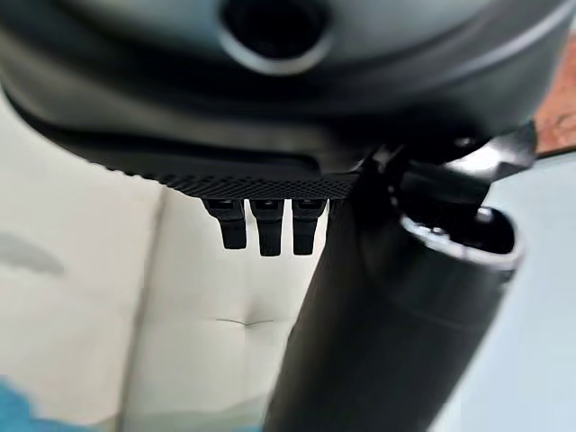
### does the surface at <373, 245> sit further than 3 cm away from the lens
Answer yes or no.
yes

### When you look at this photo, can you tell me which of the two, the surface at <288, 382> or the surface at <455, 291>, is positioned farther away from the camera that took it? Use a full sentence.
Ranking the surface at <288, 382> and the surface at <455, 291> by depth, the farther comes out as the surface at <288, 382>.

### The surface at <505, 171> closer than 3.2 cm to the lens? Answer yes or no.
no

